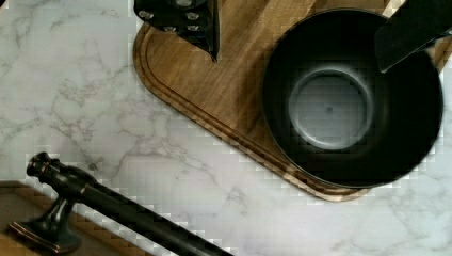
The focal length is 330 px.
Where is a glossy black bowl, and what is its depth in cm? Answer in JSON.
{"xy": [324, 54], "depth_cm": 36.0}
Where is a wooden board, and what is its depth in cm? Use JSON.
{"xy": [209, 90], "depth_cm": 37.1}
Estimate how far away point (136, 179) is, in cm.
37.2
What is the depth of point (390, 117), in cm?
34.9
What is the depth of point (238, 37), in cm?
37.9
